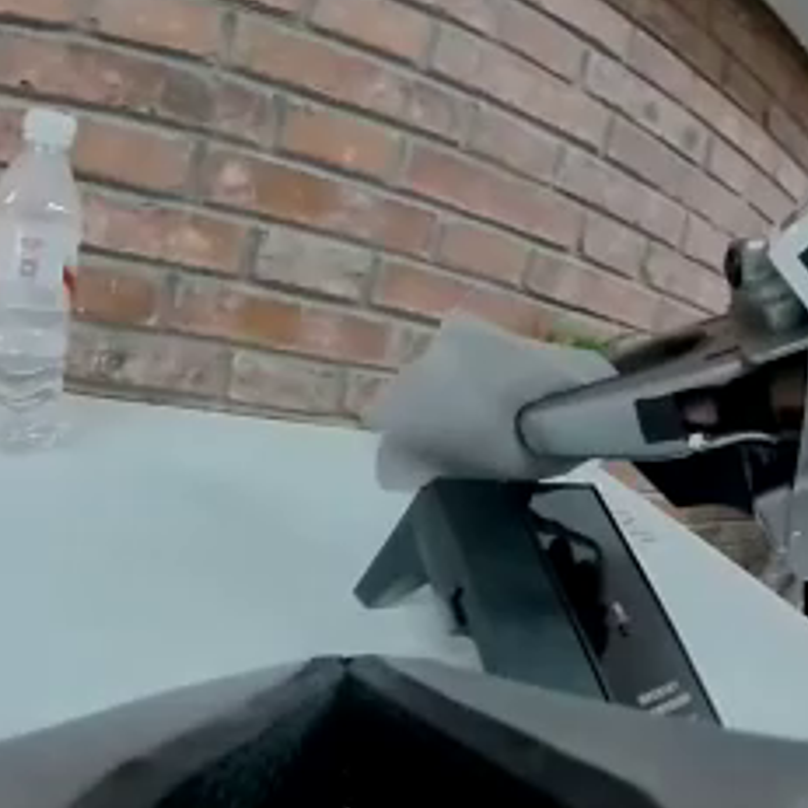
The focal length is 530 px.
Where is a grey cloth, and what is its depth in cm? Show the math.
Position in the image: (449, 407)
Edge pixels: (484, 324), (496, 478)
Span in pixels = sqrt((496 - 484)^2 + (478 - 324)^2) = 154 px
True span: about 7.6 cm
Distance from the camera = focal length * true span / span in pixels = 530 * 7.6 / 154 = 26.2 cm
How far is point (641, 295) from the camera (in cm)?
63.3
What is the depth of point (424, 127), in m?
0.471
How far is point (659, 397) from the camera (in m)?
0.182
